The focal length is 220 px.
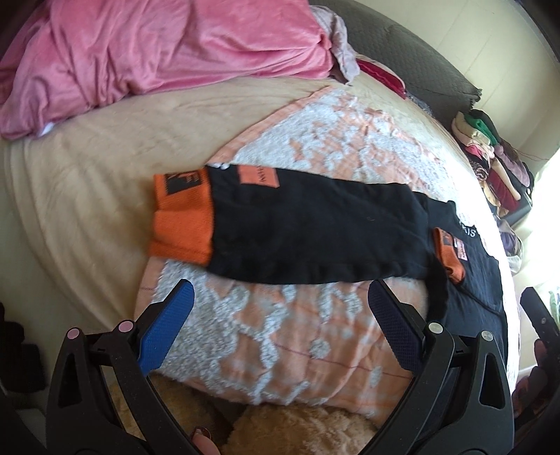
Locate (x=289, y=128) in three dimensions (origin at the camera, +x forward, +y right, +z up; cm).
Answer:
(30.4, 1.6, 14.3)

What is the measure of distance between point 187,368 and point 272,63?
20.07 inches

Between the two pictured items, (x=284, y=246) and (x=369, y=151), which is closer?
(x=284, y=246)

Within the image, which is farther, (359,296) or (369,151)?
(369,151)

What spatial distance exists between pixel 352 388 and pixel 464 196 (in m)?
0.726

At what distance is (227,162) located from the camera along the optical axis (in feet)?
0.720

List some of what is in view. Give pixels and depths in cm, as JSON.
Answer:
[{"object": "orange cuff", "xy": [181, 213], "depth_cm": 15.1}]

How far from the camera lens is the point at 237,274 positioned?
15.8 cm

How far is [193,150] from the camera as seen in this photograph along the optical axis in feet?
0.726

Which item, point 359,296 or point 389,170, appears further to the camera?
point 389,170

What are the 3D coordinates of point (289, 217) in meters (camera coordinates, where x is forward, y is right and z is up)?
(0.195, 0.009, 0.005)

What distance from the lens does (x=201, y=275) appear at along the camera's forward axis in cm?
15.7

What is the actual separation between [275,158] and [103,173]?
0.201 m

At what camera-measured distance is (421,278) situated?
221 mm

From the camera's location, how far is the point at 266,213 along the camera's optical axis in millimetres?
187

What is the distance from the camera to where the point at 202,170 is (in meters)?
0.180

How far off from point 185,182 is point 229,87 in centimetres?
27.9

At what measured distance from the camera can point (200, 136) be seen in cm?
23.9
